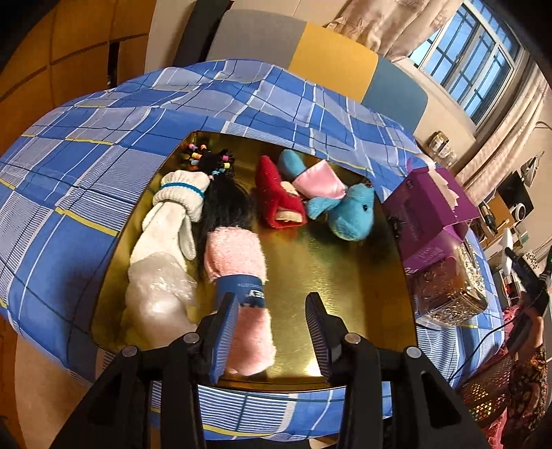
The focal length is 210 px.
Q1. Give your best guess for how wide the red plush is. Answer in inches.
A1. 1.6 inches

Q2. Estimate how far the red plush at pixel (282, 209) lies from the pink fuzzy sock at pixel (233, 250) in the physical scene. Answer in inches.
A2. 3.0 inches

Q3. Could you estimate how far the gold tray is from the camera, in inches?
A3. 9.6 inches

